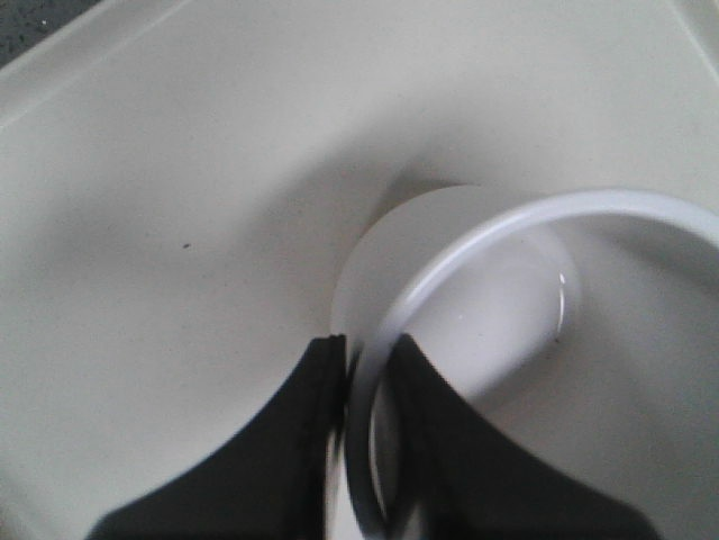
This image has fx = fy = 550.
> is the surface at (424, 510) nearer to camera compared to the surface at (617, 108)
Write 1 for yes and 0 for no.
1
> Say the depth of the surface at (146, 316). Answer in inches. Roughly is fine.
7
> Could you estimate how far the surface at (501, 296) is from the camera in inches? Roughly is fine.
7
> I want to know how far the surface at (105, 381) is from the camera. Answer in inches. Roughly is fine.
7
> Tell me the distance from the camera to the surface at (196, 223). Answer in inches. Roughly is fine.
7
